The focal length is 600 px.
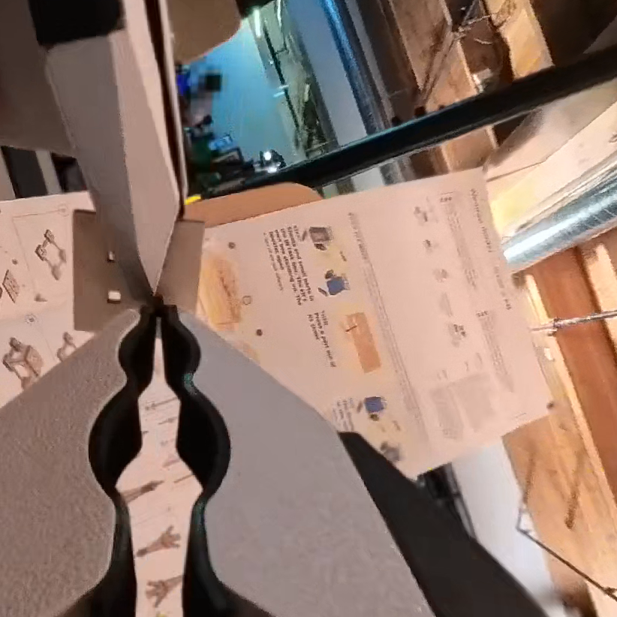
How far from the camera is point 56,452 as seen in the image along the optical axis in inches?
3.20

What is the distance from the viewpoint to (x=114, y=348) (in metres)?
0.108

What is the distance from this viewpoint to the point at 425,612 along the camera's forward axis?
2.75 inches

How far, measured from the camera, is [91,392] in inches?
3.75
